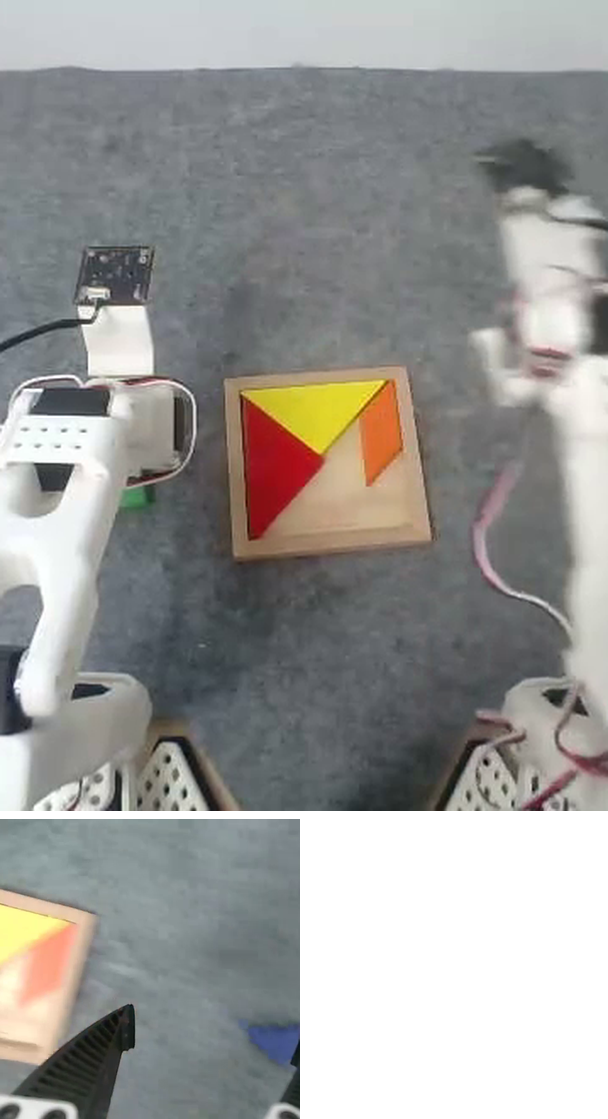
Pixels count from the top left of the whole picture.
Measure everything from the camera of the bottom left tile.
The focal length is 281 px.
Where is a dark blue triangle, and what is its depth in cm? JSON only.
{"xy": [274, 1039], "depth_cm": 23.1}
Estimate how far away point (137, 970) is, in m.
0.223
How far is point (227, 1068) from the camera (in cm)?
23.8
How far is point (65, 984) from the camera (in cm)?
21.2
